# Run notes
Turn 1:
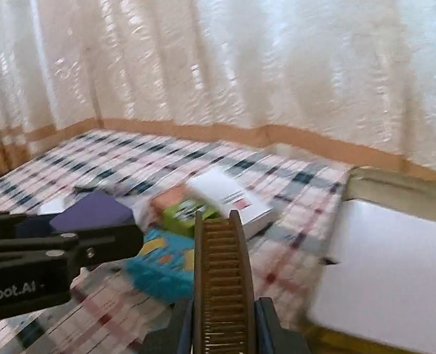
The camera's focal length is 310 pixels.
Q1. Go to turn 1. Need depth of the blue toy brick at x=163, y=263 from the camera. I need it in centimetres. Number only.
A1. 20.4

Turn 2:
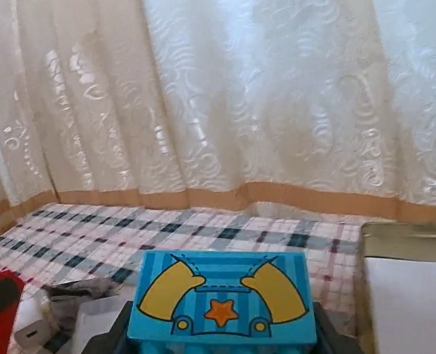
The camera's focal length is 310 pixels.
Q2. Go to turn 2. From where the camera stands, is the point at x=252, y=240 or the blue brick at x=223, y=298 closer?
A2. blue brick at x=223, y=298

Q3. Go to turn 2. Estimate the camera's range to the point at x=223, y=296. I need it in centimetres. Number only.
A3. 9.4

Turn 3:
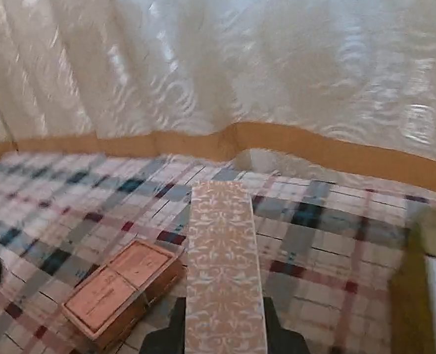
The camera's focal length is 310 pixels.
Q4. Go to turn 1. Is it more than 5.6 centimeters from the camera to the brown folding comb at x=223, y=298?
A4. Yes

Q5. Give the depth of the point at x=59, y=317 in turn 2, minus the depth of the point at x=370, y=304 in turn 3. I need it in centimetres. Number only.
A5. 8.0

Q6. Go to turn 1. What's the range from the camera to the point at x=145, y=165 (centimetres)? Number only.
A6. 43.7

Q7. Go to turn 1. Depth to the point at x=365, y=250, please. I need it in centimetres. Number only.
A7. 22.7

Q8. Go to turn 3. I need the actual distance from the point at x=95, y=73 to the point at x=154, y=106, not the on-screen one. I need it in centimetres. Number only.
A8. 8.3

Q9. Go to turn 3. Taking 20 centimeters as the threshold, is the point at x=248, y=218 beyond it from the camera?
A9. No

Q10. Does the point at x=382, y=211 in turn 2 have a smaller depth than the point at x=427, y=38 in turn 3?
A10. No

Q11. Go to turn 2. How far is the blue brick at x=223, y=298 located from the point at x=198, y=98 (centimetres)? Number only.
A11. 29.9

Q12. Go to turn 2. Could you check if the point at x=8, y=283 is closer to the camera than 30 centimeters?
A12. Yes

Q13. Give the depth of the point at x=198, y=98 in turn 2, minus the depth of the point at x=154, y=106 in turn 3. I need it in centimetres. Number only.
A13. 7.5

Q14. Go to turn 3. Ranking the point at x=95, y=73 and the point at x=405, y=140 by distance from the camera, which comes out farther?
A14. point at x=95, y=73

